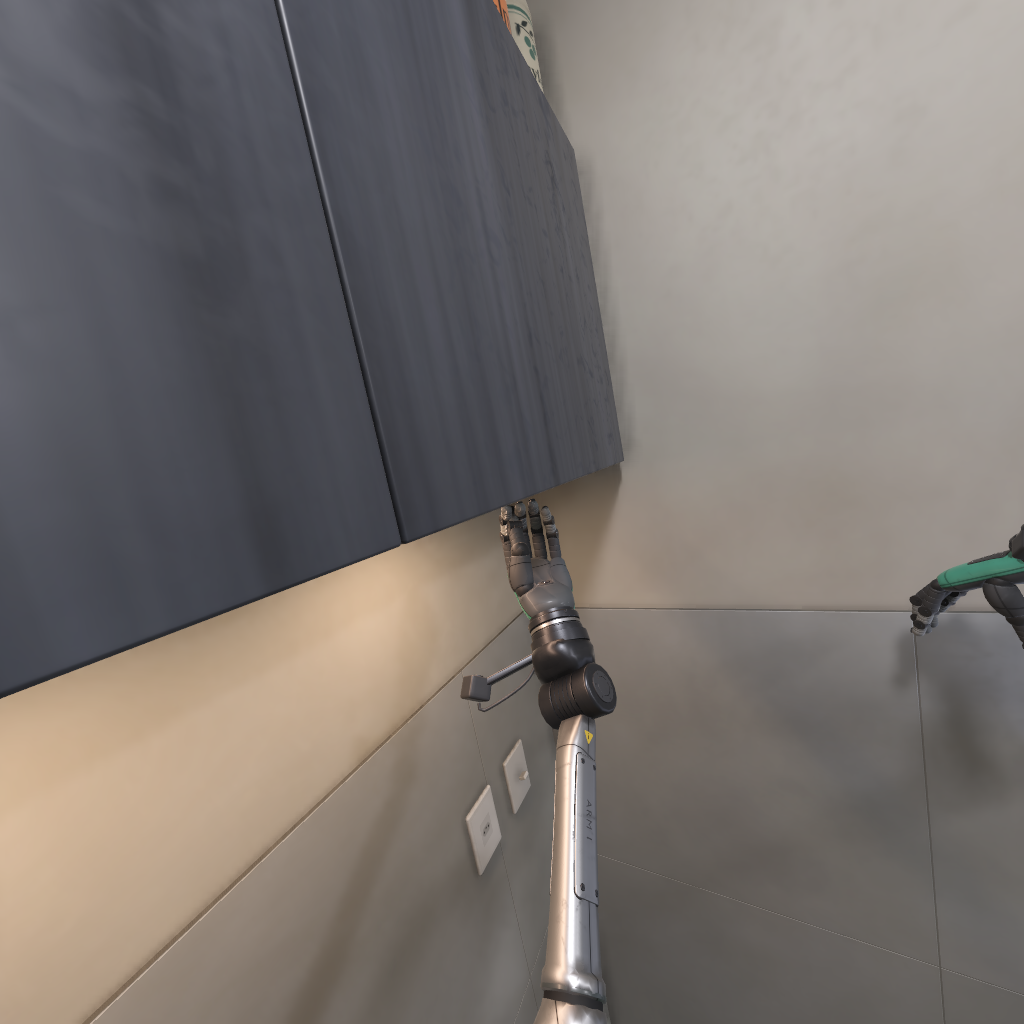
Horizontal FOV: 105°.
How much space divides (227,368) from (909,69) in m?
0.938

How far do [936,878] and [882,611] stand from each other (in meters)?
0.508

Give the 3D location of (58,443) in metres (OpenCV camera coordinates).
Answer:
(-0.142, -0.021, 0.122)

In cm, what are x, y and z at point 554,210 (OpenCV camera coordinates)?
(6.3, -44.7, 57.7)

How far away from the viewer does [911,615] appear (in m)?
0.596

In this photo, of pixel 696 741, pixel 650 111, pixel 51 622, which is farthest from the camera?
pixel 696 741

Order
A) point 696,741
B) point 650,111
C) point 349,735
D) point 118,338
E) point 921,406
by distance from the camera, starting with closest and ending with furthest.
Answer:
1. point 118,338
2. point 349,735
3. point 921,406
4. point 650,111
5. point 696,741

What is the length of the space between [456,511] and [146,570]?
0.588 ft

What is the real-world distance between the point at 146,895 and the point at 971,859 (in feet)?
3.904

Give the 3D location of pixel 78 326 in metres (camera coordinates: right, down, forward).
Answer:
(-0.143, -0.061, 0.128)

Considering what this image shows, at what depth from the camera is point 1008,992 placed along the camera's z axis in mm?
682

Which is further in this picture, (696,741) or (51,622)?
(696,741)

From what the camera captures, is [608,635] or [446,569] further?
[608,635]

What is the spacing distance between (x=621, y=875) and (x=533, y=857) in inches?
12.72

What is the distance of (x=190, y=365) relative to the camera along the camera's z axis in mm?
155

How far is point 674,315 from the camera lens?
723 mm

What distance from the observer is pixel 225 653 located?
1.375 ft

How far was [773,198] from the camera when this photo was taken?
0.626m

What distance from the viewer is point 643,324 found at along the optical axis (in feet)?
2.460

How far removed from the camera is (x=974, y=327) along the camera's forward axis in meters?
0.553

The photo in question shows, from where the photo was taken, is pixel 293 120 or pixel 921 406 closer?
pixel 293 120

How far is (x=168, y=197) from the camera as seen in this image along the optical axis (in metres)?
0.155

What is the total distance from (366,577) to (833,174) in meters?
0.933
